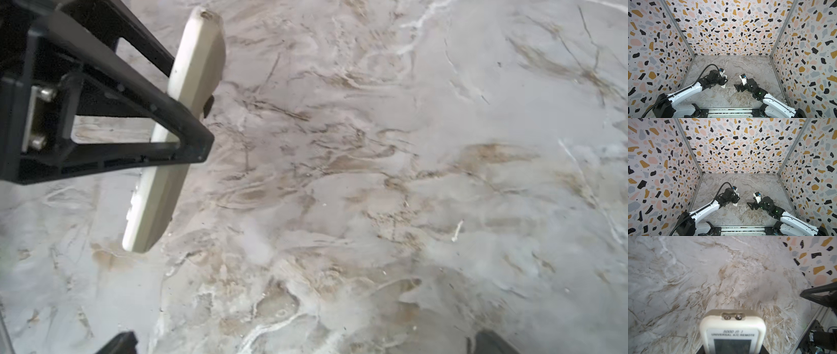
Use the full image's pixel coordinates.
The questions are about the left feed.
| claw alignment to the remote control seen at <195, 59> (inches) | left by 2 / up by 2 |
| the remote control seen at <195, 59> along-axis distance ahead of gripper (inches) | 4 |
